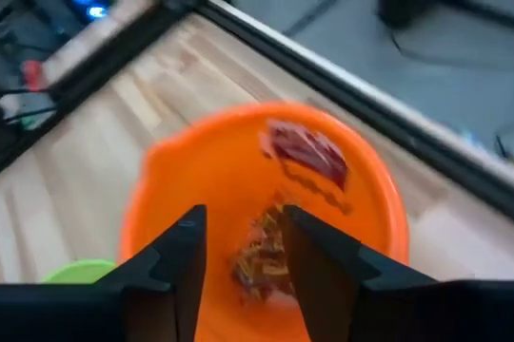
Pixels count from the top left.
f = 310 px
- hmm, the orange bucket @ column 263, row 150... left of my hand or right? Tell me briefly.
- Going by the photo, right.
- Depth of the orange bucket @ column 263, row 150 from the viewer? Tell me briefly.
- Roughly 24.6 cm.
